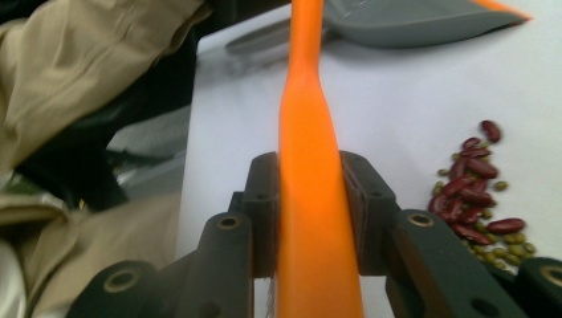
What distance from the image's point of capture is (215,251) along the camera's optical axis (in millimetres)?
61

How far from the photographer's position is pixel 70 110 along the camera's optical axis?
0.984 feet

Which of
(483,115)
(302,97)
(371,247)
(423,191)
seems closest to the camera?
(371,247)

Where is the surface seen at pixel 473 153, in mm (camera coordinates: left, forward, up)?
(-111, 164, 3)

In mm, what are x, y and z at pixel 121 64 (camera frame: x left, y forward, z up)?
(167, 301, 99)

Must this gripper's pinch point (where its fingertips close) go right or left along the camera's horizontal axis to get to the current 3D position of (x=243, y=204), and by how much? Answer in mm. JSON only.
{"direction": "left", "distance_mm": 19}

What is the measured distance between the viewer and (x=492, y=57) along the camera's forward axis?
21.7 centimetres

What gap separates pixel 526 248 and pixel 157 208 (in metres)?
0.334

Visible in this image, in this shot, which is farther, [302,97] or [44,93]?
[44,93]

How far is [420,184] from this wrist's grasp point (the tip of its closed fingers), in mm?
88

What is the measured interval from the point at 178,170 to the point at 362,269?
139.4 cm

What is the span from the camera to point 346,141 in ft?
0.675

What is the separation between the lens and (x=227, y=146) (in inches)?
9.65

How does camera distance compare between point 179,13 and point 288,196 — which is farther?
point 179,13

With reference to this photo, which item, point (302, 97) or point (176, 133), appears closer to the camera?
point (302, 97)

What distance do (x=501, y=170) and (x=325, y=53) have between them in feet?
0.663

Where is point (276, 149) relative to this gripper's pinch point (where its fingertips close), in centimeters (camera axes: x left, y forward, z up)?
(1.2, 11.1, 1.4)

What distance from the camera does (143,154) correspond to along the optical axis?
155.0 cm

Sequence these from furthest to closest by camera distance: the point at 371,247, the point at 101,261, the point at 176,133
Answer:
the point at 176,133 → the point at 101,261 → the point at 371,247

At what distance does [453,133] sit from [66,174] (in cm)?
46.3

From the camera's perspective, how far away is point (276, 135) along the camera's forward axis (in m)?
0.235

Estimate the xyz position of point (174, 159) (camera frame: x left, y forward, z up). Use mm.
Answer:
(527, 1431, -7)

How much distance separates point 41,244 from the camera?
0.956 ft

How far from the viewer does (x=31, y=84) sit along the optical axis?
297mm

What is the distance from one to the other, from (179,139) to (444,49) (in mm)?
1469

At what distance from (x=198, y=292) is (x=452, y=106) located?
0.677 ft

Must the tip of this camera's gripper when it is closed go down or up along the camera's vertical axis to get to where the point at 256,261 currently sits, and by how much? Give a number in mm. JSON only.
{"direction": "down", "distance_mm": 22}
